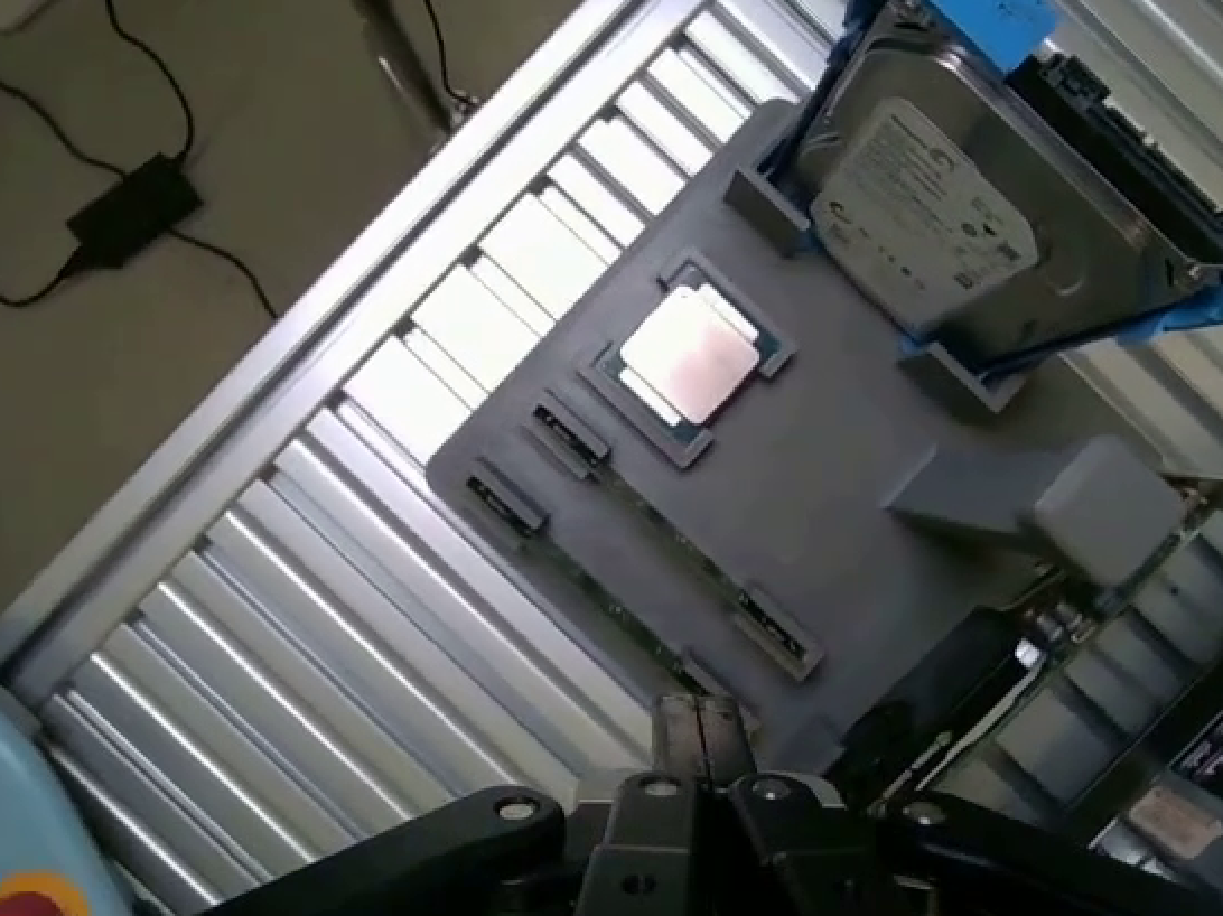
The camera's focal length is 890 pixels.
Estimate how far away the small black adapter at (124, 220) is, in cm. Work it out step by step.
Actual size: about 19.8 cm
Edge pixels: (69, 261), (184, 176)
Apparent size = sqrt((184 - 69)^2 + (261 - 176)^2) = 143 px
Depth = focal length * actual size / apparent size = 890 * 19.8 / 143 = 123.2 cm
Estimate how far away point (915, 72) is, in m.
0.211
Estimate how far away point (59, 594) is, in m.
0.351
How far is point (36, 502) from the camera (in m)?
1.195
